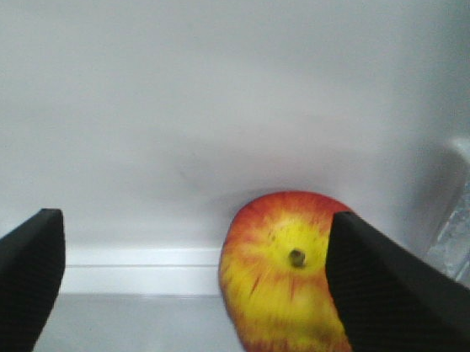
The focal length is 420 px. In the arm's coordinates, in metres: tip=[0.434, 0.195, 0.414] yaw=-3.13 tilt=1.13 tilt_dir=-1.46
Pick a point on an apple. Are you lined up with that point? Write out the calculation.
Apple: pixel (281, 310)
Spot straight below the gripper: (234, 332)
Gap right in the picture: about 0.020 m
Gap up in the picture: about 0.004 m
Picture right, in the arm's axes = (cos(yaw), sin(yaw)) = (cos(-3.13), sin(-3.13)) = (-1.000, -0.012)
Picture up, in the arm's axes = (-sin(yaw), cos(yaw)) = (0.012, -1.000)
Move = gap right * picture right + gap up * picture up = 0.020 * (-1.000, -0.012) + 0.004 * (0.012, -1.000) = (-0.020, -0.004) m
New position = tip + move = (0.434, 0.195) + (-0.020, -0.004) = (0.414, 0.191) m
Distance to move = sqrt((-0.020)^2 + (-0.004)^2) = 0.02040 m
Lined up (within 0.02 m)? 0.02040 >= 0.02, so no
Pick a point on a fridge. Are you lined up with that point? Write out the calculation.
Fridge: pixel (137, 91)
Spot straight below the gripper: (234, 332)
Gap right in the picture: about -0.031 m
Gap up in the picture: about 0.081 m
Picture right, in the arm's axes = (cos(yaw), sin(yaw)) = (cos(-3.13), sin(-3.13)) = (-1.000, -0.012)
Picture up, in the arm's axes = (-sin(yaw), cos(yaw)) = (0.012, -1.000)
Move = gap right * picture right + gap up * picture up = -0.031 * (-1.000, -0.012) + 0.081 * (0.012, -1.000) = (0.032, -0.081) m
New position = tip + move = (0.434, 0.195) + (0.032, -0.081) = (0.466, 0.114) m
Distance to move = sqrt(0.032^2 + (-0.081)^2) = 0.087 m
Lined up (within 0.02 m)? 0.087 >= 0.02, so no
